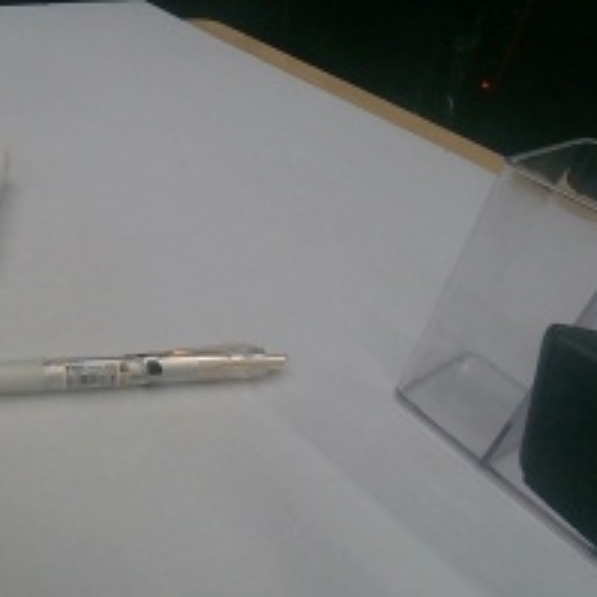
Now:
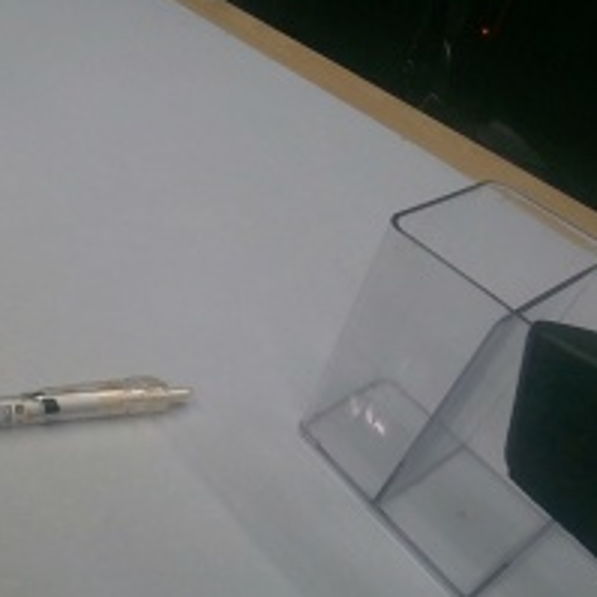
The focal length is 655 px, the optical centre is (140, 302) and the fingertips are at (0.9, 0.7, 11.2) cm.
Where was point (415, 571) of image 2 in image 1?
[532, 525]
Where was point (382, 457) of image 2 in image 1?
[486, 421]
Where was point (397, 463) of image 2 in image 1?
[503, 426]
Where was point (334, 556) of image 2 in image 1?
[450, 510]
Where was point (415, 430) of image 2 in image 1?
[514, 398]
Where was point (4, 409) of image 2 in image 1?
[109, 368]
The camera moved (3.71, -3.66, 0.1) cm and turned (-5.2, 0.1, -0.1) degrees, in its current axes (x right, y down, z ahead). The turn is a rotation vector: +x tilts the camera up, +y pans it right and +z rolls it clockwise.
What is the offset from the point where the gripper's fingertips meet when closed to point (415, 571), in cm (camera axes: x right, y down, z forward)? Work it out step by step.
Match in image 1: (532, 525)
Lens distortion: small
With the camera's turn undone = (532, 525) rotated by (5.2, -0.1, 0.1) degrees = (520, 461)
Disparity in y = 461 - 571 = -110 px
Pixels from centre = 461 - 302 = 159 px
Depth = (focal length * move down - pixels from centre * move ahead) / disparity = (655 * (-3.66) - 159 * 0.1) / (-110) = (-2397.3 - 15.9) / (-110) = -2413.2 / (-110) = 21.9 cm
Right of the camera = (x - centre x) * depth / focal length = (415 - 140) * 21.9 / 655 = 9.2 cm
Down from the camera = (y - centre y) * depth / focal length = (571 - 302) * 21.9 / 655 = 9.0 cm
From the fingertips = (right, down, depth) - fingertips = (9.2, 9.0, 21.9) - (0.9, 0.7, 11.2) = (8.3, 8.3, 10.7) cm
Would closing now pinch that exact spot? no
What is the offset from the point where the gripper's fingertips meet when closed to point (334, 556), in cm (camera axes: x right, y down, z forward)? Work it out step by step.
Match in image 1: (450, 510)
Lens distortion: small
With the camera's turn undone = (450, 510) rotated by (5.2, -0.1, 0.1) degrees = (441, 447)
Disparity in y = 447 - 556 = -109 px
Pixels from centre = 447 - 302 = 145 px
Depth = (focal length * move down - pixels from centre * move ahead) / disparity = (655 * (-3.66) - 145 * 0.1) / (-109) = (-2397.3 - 14.5) / (-109) = -2411.8 / (-109) = 22.1 cm
Right of the camera = (x - centre x) * depth / focal length = (334 - 140) * 22.1 / 655 = 6.5 cm
Down from the camera = (y - centre y) * depth / focal length = (556 - 302) * 22.1 / 655 = 8.6 cm
From the fingertips = (right, down, depth) - fingertips = (6.5, 8.6, 22.1) - (0.9, 0.7, 11.2) = (5.6, 7.9, 10.9) cm
Would closing now pinch that exact spot? no
